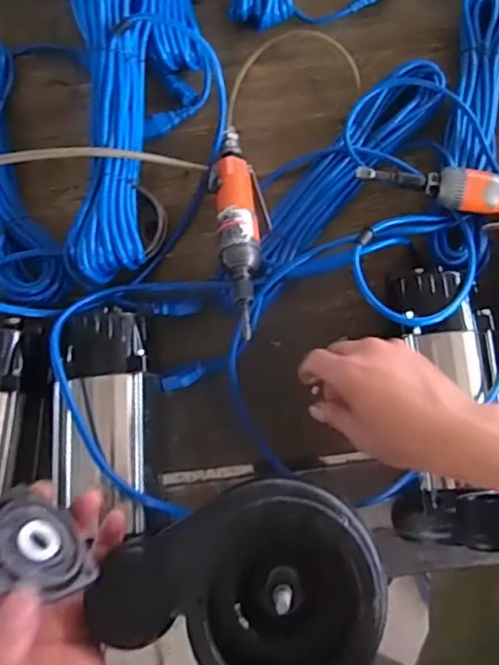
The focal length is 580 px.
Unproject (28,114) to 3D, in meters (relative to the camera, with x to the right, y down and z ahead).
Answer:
(-0.265, -0.263, 0.696)

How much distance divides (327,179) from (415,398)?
29.6 centimetres

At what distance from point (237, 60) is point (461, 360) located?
0.465m

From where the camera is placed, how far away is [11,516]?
13.48 inches

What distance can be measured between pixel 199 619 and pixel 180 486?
10.51 inches

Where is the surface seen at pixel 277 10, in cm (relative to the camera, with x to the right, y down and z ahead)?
(3.2, -38.0, 64.3)

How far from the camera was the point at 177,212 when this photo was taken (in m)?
0.657

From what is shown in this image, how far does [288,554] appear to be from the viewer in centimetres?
41.0

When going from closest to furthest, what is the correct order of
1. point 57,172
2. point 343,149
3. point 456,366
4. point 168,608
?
point 168,608
point 456,366
point 343,149
point 57,172

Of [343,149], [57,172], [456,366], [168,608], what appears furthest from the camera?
[57,172]

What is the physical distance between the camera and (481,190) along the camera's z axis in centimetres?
52.5

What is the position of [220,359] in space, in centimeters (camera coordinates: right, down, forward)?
(-2.8, 2.5, 60.9)

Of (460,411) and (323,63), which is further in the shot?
(323,63)

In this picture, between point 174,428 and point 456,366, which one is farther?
point 174,428

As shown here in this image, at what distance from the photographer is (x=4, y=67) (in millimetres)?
684

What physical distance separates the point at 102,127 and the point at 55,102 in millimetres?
140

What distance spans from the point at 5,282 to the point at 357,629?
465mm

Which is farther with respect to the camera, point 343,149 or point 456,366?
point 343,149

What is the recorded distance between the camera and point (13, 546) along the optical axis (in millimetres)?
332

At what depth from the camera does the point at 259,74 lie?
666 mm

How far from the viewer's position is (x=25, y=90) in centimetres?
69.6

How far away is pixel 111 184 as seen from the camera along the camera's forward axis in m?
0.584

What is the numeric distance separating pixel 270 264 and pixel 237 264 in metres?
0.054
